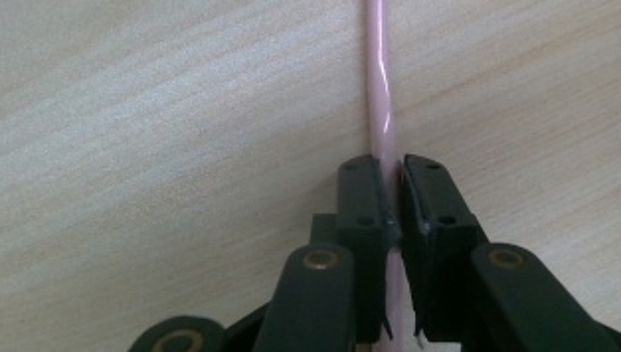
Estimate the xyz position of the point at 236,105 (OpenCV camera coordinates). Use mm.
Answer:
(-19, -18, 111)

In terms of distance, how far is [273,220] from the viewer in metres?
0.12

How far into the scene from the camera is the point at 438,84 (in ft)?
0.37

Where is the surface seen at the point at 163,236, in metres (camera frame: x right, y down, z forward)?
(-0.037, 0.015, 0.114)

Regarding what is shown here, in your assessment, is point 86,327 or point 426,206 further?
point 86,327

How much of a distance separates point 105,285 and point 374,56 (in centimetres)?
9.0

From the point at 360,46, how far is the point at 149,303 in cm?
8.7

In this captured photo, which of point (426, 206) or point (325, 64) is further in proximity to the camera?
point (325, 64)

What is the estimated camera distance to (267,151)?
0.371 feet

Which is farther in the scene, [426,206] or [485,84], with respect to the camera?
[485,84]

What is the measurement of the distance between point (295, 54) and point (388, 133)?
0.03 metres

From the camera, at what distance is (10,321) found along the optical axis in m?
0.11

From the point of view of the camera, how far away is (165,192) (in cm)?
11.3

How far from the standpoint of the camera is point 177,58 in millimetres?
110

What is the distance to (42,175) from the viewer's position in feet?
0.36

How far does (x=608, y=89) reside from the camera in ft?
0.39

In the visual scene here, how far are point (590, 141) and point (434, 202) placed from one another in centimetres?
7.2

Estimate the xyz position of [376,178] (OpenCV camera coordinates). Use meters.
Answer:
(0.014, 0.001, 0.089)

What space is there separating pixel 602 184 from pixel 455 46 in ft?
0.20

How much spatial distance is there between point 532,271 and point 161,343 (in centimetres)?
5.6

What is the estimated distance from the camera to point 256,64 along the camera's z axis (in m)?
0.11
